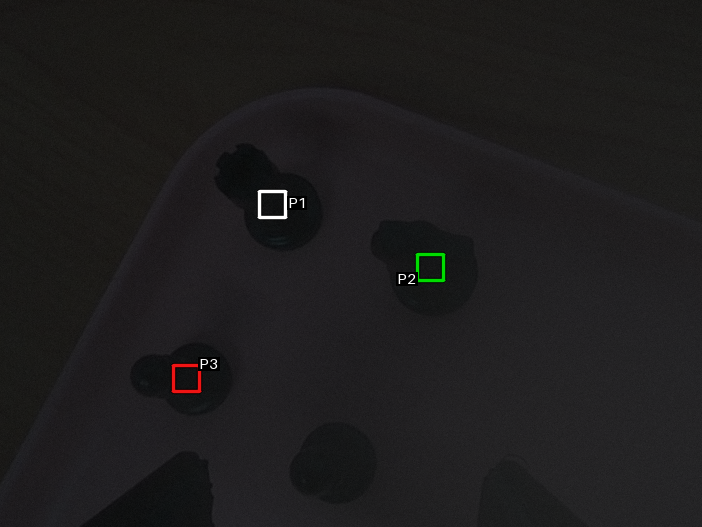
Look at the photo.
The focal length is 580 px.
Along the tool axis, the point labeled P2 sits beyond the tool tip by 0.02 metres.
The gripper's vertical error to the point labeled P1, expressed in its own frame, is 0.04 metres up.
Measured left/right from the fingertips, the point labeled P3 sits 0.03 metres left.
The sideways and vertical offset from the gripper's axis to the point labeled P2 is 0.01 metres right and 0.03 metres up.
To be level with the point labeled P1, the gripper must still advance 0.04 metres.
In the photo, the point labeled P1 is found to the left of the gripper.
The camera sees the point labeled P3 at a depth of 0.12 metres.
